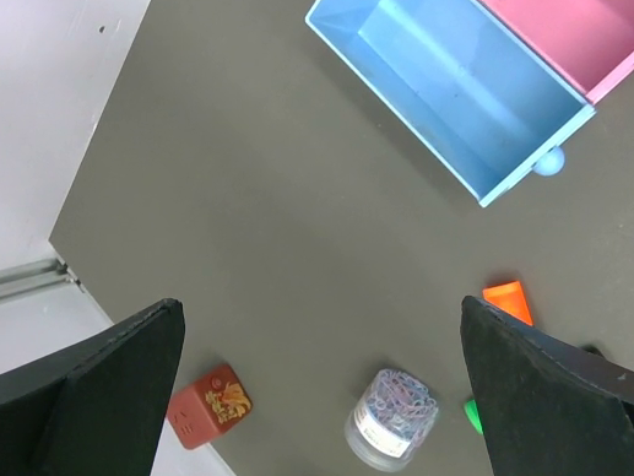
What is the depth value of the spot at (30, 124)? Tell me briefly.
Looks like 46.4 cm.
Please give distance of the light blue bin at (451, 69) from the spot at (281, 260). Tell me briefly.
Straight line: 21.4 cm.
